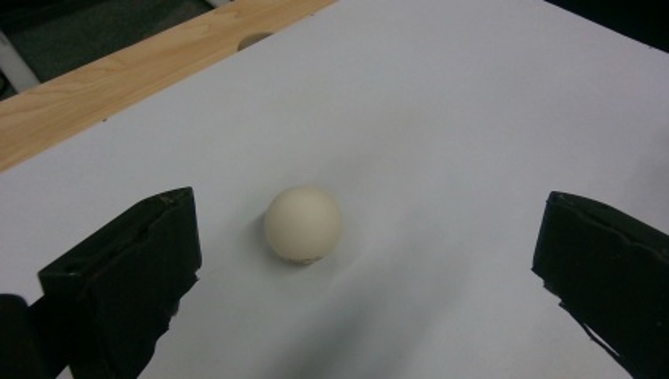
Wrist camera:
Is the breadth of the white ball located at (303,223) smaller than 100 millimeters? True or false?

true

how far away is the white ball located at (303,223) from the camera in this shot

The depth at the white ball located at (303,223) is 164 millimeters.

